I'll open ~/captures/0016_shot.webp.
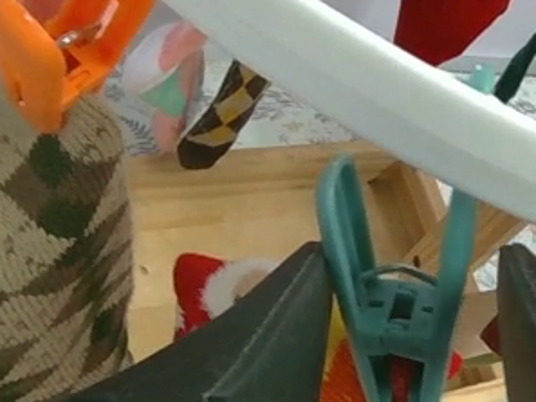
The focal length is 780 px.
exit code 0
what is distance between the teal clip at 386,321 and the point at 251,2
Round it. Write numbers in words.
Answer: seven centimetres
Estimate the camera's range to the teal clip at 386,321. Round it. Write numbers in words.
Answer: fifteen centimetres
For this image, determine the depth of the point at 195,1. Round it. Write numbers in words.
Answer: twelve centimetres
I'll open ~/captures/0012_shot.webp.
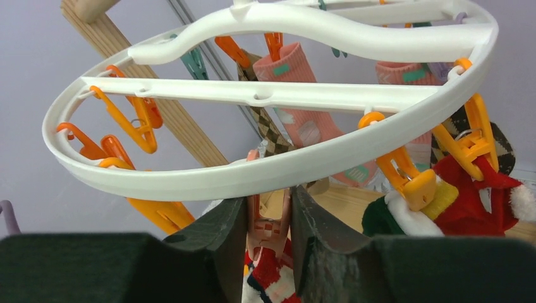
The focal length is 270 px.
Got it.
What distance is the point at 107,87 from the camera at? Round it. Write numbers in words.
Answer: twenty-two centimetres
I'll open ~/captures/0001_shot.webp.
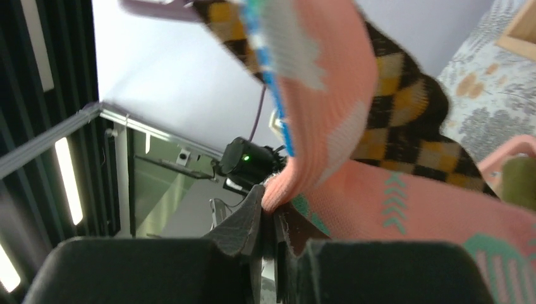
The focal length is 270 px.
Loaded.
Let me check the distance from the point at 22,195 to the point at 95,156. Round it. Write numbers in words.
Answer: seventy-eight centimetres
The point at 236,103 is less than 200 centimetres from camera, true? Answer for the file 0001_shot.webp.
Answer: yes
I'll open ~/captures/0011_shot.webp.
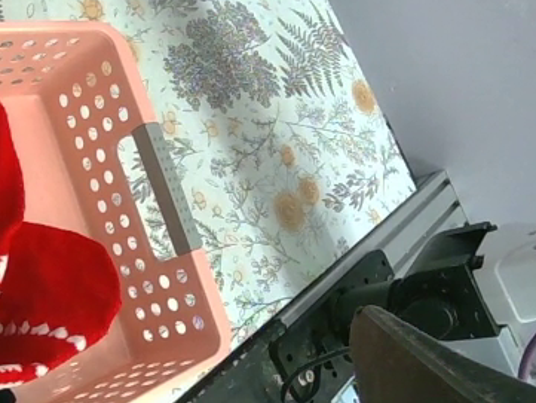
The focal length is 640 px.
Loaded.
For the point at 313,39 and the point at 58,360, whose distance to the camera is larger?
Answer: the point at 313,39
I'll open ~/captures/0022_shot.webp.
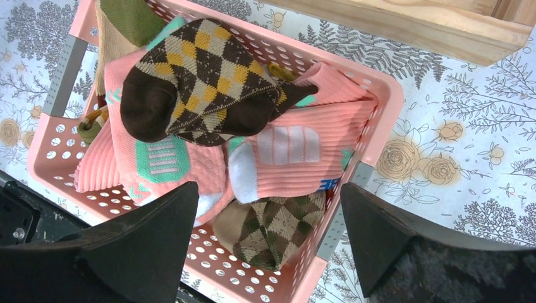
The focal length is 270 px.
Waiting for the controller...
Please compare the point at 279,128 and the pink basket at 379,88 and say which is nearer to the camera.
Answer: the pink basket at 379,88
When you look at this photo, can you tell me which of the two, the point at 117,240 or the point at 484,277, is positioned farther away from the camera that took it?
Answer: the point at 117,240
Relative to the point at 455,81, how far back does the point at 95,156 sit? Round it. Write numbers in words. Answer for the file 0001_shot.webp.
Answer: two hundred forty-five centimetres
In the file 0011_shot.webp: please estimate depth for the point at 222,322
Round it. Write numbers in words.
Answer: thirty-seven centimetres
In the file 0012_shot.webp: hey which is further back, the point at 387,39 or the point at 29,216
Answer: the point at 29,216
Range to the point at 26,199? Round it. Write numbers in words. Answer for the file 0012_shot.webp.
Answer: fifty-nine centimetres
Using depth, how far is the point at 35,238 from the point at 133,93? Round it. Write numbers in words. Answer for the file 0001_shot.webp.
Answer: two hundred seventy-three centimetres
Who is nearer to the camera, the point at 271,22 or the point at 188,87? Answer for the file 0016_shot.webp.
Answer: the point at 271,22
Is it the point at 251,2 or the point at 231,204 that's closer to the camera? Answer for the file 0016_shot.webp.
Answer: the point at 251,2
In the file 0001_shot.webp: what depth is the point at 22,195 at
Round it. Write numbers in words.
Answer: two hundred thirty-one centimetres
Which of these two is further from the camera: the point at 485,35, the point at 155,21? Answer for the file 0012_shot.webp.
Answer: the point at 155,21
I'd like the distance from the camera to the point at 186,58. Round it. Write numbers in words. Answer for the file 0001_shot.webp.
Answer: seventy-nine centimetres
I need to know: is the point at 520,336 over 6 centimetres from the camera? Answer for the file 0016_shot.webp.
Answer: yes
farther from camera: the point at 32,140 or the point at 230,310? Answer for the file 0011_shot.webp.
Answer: the point at 230,310
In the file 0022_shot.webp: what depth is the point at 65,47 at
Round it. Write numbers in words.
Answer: twenty-five centimetres
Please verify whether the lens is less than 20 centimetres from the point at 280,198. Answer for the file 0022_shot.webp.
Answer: no
